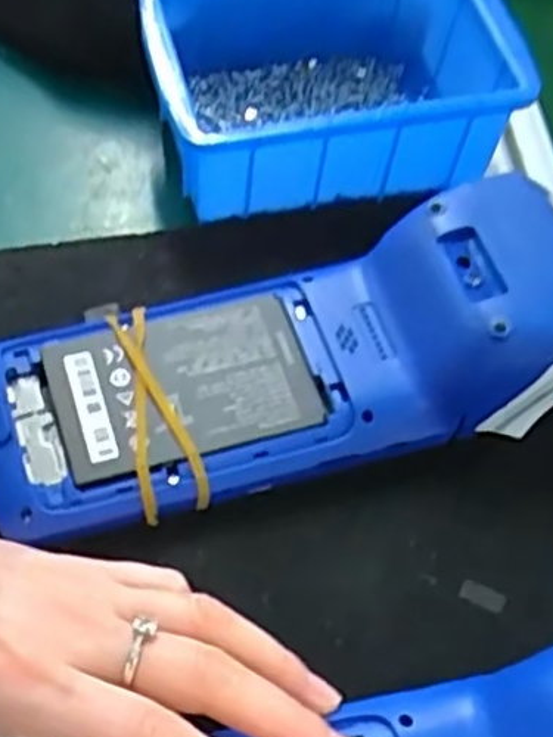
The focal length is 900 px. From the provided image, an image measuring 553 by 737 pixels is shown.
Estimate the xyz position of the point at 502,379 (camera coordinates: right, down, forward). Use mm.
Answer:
(76, 6, 315)

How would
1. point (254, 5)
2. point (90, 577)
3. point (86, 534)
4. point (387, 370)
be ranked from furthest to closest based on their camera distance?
point (254, 5) > point (387, 370) > point (86, 534) > point (90, 577)

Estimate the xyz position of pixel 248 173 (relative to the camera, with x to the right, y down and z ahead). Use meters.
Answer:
(-0.012, -0.075, 0.372)

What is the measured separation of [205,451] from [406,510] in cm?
7.7

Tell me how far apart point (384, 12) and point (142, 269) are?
6.65 inches

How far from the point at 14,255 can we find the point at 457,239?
172 mm

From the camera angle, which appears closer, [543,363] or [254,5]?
[543,363]

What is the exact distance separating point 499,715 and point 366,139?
0.224 metres

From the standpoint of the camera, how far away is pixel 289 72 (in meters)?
0.439

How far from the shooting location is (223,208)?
390mm

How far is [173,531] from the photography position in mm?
305

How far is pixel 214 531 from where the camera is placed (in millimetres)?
309

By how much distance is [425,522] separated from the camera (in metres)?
0.320

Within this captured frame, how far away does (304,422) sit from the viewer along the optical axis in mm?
314

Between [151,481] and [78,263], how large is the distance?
4.49 inches

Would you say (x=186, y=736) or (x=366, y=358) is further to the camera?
(x=366, y=358)

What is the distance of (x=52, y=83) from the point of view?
1.434ft

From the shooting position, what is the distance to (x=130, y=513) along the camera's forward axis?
298mm

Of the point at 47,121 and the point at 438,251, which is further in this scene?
the point at 47,121

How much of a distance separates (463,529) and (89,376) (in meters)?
0.143

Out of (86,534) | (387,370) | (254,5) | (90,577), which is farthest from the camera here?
(254,5)

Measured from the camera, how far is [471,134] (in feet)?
1.259

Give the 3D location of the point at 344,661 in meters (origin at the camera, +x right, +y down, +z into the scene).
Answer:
(0.022, 0.097, 0.290)
